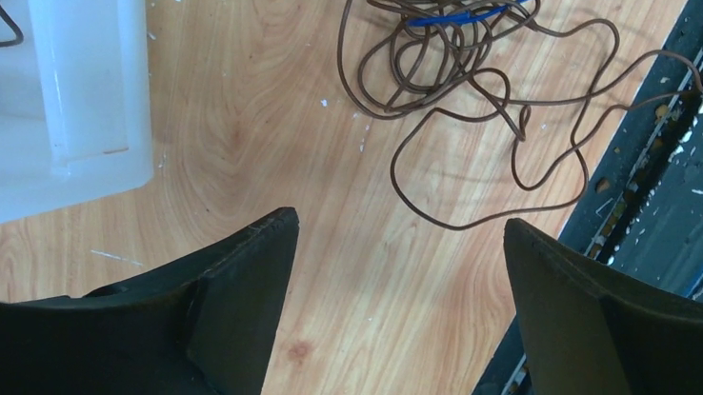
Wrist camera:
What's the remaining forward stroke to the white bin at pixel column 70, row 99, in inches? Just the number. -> 0.4
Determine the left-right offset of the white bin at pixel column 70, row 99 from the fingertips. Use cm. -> 9.9 to the left
